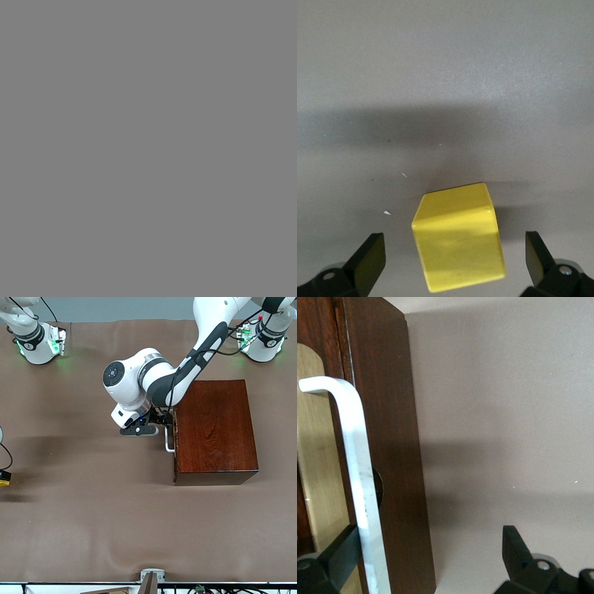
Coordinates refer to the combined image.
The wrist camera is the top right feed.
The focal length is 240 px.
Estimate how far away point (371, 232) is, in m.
0.185
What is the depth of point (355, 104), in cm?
16.7
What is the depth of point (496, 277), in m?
0.152
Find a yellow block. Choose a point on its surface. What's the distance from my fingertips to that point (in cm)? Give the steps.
Where the fingertips would meet: at (455, 236), depth ≈ 16.4 cm
Yellow block: at (457, 244), depth ≈ 14.6 cm
Forward = object depth − fingertip depth = 14.6 − 16.4 = -1.8 cm
Right of the fingertips ≈ 0.2 cm
Down from the fingertips ≈ -0.1 cm
Total distance = √(forward² + right² + down²) = √((-1.8)² + 0.2² + (-0.1)²) = 1.8 cm
